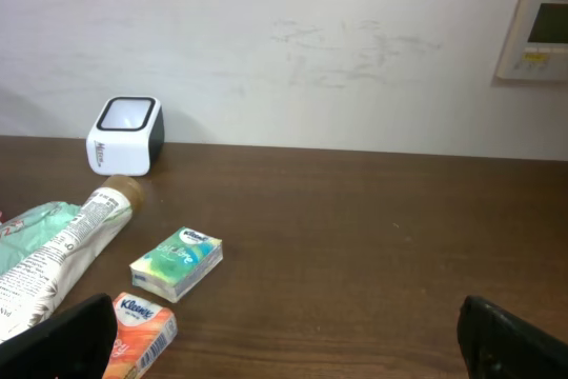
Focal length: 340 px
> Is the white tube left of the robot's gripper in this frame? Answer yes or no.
yes
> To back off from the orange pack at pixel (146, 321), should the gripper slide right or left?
right
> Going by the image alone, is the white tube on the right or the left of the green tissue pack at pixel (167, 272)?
left
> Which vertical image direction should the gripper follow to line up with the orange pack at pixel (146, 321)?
down
